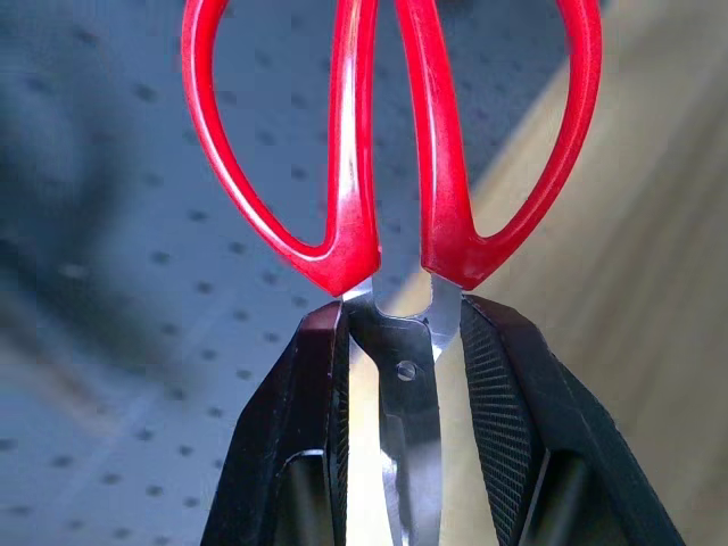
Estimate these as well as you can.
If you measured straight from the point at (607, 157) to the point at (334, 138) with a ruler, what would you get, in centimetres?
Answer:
about 22.8 cm
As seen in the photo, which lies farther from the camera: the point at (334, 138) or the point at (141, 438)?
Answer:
the point at (141, 438)
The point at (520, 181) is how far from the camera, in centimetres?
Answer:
about 28.4 cm
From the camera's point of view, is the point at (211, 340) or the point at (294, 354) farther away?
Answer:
the point at (211, 340)
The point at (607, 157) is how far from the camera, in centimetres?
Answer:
about 25.8 cm
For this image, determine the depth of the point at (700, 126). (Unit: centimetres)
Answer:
about 23.7 cm
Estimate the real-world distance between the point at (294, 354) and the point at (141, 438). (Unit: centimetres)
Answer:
about 21.1 cm
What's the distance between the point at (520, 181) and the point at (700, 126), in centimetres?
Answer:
about 9.6 cm
